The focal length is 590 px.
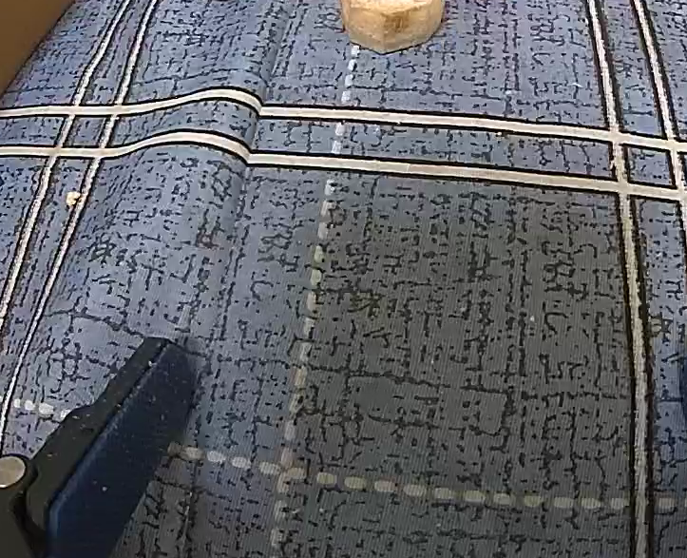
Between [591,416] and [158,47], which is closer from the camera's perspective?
[591,416]

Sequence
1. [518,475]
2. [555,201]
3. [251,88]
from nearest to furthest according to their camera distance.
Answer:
[518,475] → [555,201] → [251,88]

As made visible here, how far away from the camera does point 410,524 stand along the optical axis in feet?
0.342

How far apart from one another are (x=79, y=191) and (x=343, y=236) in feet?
0.244

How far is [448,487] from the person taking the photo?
0.106 metres

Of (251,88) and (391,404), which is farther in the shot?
(251,88)

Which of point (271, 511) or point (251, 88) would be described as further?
point (251, 88)

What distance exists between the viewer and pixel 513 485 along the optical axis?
104 mm

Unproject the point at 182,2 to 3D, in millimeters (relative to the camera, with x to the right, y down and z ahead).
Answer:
(-54, -85, 167)

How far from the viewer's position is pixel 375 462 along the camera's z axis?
110 mm

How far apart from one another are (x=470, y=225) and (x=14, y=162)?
13.2 cm

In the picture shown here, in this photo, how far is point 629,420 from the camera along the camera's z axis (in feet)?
0.344

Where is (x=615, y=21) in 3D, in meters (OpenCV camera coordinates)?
(0.079, -0.074, 0.145)

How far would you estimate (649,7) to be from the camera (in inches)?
5.75

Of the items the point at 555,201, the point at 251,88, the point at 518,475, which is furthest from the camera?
the point at 251,88

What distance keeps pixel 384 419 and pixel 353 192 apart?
0.053 metres

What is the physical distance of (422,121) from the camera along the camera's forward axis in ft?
0.457

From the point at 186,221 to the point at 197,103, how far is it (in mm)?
35

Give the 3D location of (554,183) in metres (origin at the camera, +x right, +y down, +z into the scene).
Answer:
(0.049, -0.021, 0.128)

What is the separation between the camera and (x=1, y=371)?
5.00 inches

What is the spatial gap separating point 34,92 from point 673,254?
189 millimetres

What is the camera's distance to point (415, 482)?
0.107m

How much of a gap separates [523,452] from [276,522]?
0.049m
